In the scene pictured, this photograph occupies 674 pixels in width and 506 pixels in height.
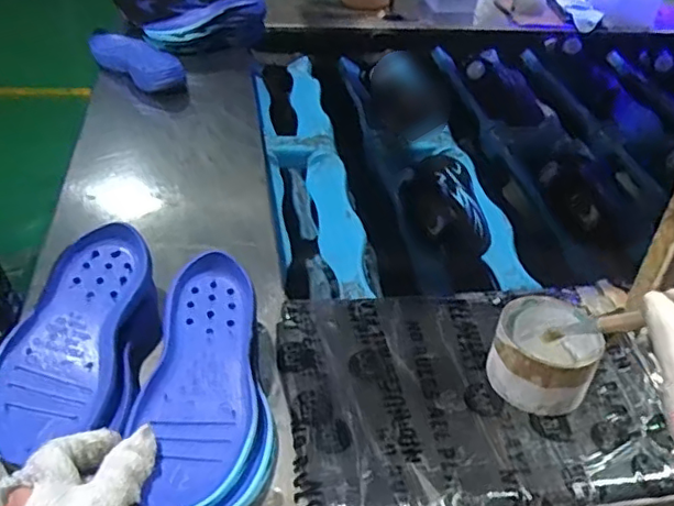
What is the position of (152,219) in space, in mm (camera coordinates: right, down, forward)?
(-200, -36, 692)

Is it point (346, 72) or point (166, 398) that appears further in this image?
point (346, 72)

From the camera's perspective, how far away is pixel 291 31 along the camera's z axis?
1180mm

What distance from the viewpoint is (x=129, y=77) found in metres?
0.963

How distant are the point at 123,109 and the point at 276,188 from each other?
24.9 centimetres

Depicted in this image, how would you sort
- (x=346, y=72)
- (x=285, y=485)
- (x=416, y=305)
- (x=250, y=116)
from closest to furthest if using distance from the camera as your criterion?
(x=285, y=485) → (x=416, y=305) → (x=250, y=116) → (x=346, y=72)

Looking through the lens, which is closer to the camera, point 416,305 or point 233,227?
point 416,305

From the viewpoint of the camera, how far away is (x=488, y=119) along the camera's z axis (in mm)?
1036

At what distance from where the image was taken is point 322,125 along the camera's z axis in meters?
0.989

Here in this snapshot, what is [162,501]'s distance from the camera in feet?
1.330

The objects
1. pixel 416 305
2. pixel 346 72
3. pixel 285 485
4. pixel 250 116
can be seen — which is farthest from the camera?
pixel 346 72

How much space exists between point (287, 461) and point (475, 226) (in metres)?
0.428

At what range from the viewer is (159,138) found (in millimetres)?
853

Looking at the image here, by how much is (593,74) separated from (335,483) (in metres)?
1.021

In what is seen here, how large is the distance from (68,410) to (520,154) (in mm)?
740

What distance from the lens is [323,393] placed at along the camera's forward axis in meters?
0.516

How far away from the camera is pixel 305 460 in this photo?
46.6 cm

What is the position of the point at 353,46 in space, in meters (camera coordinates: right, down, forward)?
(0.032, -0.404, 1.254)

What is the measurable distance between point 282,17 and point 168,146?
0.588 m

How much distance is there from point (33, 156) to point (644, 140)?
5.971ft

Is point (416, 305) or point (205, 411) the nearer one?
point (205, 411)

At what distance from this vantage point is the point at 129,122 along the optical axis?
2.903 feet

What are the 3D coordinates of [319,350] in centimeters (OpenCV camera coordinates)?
(-1.5, 8.4, 55.2)
